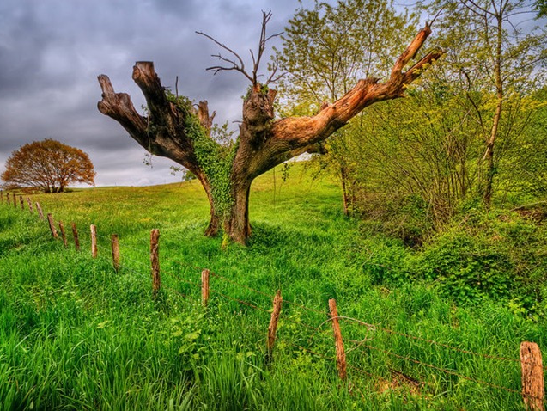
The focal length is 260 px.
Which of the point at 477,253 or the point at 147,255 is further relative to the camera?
the point at 147,255

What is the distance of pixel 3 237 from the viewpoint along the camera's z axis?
380 inches

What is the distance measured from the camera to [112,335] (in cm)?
341

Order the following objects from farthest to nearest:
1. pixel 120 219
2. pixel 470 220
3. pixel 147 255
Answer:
pixel 120 219
pixel 147 255
pixel 470 220

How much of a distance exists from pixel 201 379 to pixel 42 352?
1.83m

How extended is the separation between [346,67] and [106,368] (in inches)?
669

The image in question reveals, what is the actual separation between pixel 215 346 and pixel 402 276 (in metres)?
5.49

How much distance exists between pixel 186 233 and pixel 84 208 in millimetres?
12717

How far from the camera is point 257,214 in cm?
1874

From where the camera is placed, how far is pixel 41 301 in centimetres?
484

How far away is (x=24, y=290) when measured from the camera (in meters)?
5.42

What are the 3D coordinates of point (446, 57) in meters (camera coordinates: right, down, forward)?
(5.06, -4.32, 7.56)

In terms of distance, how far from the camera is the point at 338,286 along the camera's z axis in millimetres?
6561

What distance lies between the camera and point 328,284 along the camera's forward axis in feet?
21.9

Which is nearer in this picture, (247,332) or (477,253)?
(247,332)

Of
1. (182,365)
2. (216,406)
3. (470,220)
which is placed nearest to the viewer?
(216,406)

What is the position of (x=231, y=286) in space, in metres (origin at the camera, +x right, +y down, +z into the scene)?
(-0.98, 1.90, 6.07)

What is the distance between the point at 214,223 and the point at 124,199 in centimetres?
2038

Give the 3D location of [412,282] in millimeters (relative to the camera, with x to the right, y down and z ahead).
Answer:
(3521, 1943, 6562)

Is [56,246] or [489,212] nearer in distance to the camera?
[489,212]

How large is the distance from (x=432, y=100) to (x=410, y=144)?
149 centimetres

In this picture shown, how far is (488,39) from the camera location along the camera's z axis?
6.99 meters

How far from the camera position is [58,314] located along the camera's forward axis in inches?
166
